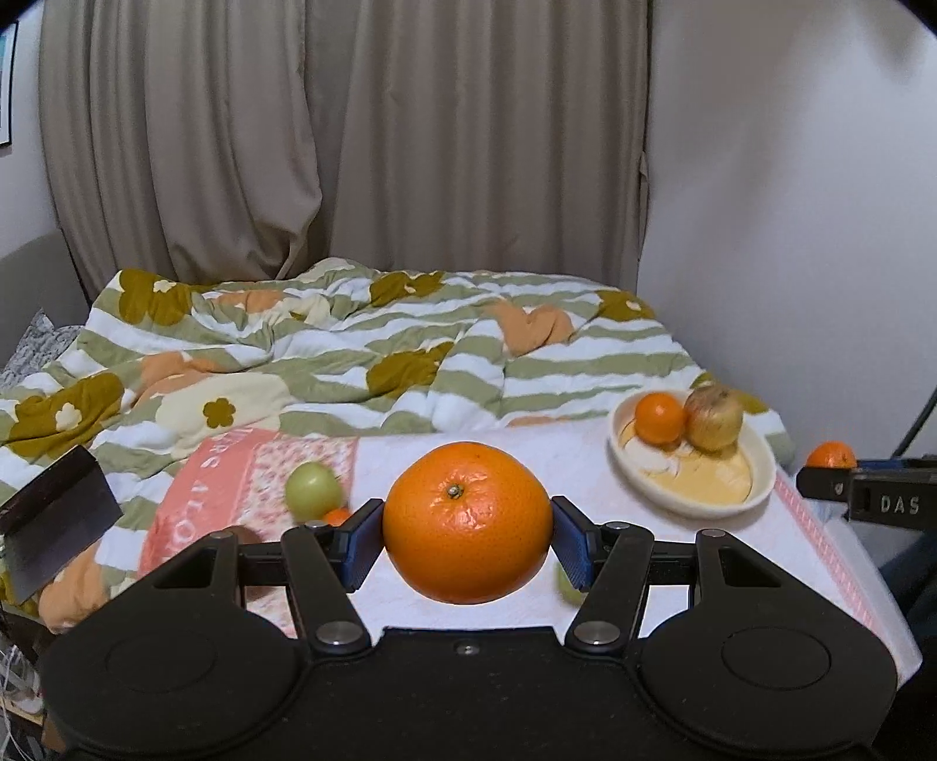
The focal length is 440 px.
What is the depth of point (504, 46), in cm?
102.1
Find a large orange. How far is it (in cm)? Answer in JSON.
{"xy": [467, 516], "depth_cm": 12.2}
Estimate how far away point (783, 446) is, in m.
0.609
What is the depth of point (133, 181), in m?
0.984
